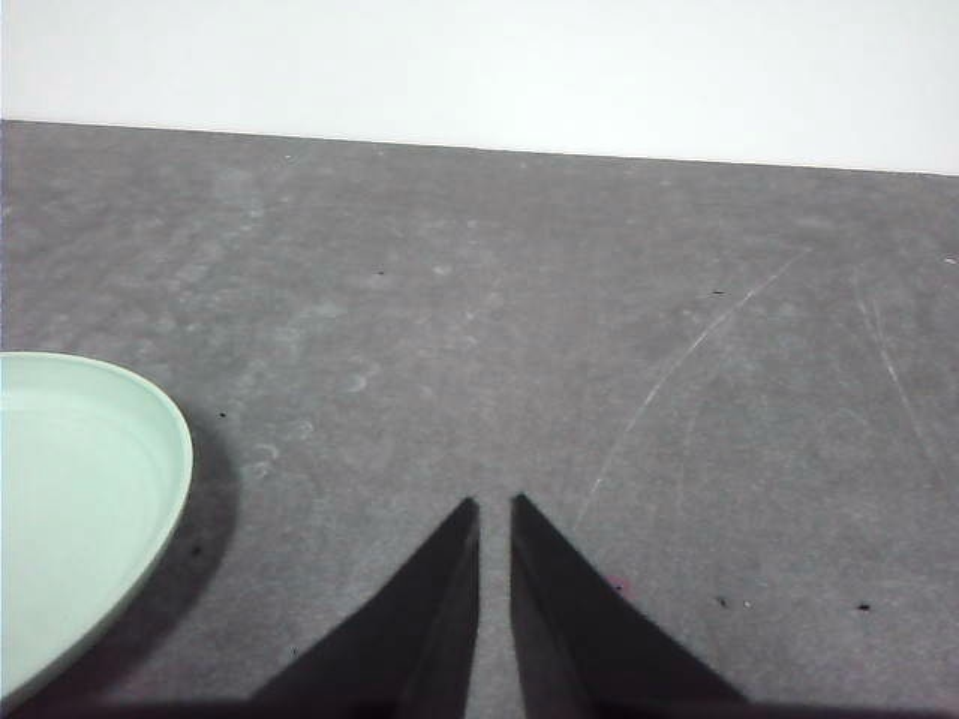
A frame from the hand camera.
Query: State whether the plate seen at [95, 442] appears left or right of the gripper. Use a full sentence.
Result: Compared with the jaws, the plate seen at [95, 442] is off to the left.
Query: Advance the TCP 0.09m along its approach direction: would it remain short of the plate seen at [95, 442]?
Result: Yes
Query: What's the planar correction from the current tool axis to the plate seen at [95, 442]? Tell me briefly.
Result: Move 0.171m left and 0.067m down.
